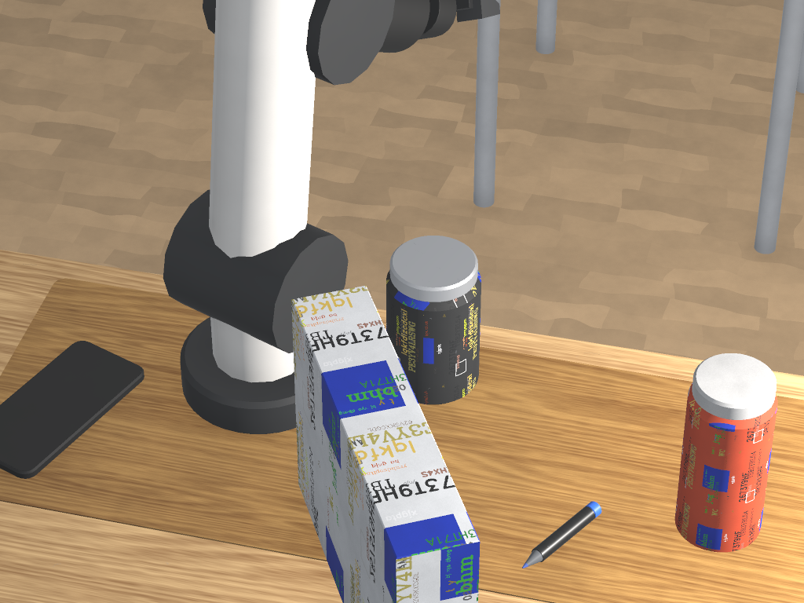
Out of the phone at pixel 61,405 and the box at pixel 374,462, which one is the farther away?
the phone
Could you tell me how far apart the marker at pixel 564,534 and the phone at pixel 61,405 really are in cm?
42 cm
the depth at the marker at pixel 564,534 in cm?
180 cm
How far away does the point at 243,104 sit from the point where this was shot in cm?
175 cm
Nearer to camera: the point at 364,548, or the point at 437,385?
the point at 364,548
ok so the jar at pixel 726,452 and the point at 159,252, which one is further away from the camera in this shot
the point at 159,252
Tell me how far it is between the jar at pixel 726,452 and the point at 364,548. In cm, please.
28 cm
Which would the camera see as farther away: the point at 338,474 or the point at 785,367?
the point at 785,367
